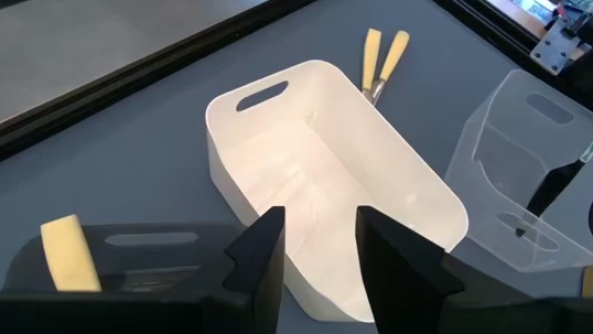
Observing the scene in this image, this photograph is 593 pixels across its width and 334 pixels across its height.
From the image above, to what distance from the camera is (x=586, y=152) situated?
1.159 feet

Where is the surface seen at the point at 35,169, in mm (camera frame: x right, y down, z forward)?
(-215, 2, 285)

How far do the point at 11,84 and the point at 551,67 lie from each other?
151.0 centimetres

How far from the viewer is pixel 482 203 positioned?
0.334 m

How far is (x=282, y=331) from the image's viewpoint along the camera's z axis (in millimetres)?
281

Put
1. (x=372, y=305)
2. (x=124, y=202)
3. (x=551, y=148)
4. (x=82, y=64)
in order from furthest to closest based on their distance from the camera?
(x=82, y=64), (x=551, y=148), (x=124, y=202), (x=372, y=305)

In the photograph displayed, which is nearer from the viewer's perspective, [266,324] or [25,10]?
[266,324]

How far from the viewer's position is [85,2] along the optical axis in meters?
1.447

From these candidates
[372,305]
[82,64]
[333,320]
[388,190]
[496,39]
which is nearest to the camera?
[372,305]

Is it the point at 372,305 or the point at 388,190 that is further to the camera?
the point at 388,190

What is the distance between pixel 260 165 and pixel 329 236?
92 mm

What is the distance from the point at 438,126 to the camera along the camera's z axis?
444 millimetres

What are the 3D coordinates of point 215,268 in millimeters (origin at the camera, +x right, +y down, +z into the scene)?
(-15, 19, 67)

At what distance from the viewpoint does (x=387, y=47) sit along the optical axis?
1.621 feet

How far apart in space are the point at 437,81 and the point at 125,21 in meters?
1.425

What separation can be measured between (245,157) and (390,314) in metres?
0.274

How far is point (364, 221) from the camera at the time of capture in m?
0.097

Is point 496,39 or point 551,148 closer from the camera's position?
point 551,148

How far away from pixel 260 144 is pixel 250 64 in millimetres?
112

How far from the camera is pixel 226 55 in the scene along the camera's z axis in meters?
0.404

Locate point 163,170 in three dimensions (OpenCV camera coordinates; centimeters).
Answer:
(-11.9, 0.3, 31.7)

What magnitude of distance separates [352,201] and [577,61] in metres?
0.450

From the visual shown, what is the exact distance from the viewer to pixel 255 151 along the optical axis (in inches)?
13.76
